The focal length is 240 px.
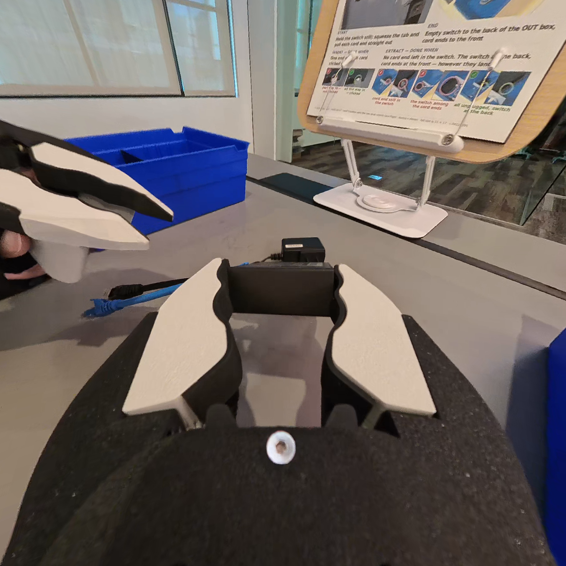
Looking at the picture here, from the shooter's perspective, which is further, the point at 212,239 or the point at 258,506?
the point at 212,239

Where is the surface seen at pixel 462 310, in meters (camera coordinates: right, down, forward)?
(0.199, 0.031, 0.263)

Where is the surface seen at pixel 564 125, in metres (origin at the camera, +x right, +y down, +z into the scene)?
(4.850, -2.710, 4.085)

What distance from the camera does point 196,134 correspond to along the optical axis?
48.8 centimetres

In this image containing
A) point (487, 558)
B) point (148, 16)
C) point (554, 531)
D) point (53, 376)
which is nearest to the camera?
point (487, 558)

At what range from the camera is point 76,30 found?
6.164 feet

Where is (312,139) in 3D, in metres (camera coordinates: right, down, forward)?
(0.532, -2.572, 4.267)

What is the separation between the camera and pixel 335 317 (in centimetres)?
10.4

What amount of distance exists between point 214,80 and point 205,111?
1.202 ft

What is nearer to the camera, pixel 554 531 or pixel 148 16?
pixel 554 531

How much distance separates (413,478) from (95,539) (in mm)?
55

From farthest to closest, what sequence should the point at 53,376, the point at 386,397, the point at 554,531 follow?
the point at 53,376 > the point at 554,531 > the point at 386,397

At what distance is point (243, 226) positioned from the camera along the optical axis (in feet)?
1.294

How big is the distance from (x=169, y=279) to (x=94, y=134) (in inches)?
110.71

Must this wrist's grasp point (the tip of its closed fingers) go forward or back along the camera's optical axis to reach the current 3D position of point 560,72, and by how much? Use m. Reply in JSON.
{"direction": "forward", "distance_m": 0.093}

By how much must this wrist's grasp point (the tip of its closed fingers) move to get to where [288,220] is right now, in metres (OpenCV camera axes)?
(0.010, -0.099, 0.274)

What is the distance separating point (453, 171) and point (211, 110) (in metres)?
3.403

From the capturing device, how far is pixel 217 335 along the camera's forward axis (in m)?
0.079

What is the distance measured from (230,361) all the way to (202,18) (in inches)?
144.71

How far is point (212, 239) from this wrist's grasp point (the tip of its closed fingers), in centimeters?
25.0

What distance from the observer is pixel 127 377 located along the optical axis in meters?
0.065

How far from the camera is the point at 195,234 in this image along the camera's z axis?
0.369 m

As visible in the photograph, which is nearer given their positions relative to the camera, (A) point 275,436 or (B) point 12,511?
(A) point 275,436

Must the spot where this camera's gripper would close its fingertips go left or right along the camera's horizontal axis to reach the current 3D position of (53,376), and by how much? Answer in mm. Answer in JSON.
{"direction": "left", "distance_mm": 184}

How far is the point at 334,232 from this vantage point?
1.276 ft

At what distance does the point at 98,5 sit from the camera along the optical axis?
6.237 ft

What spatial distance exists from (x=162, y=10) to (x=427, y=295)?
11.172ft
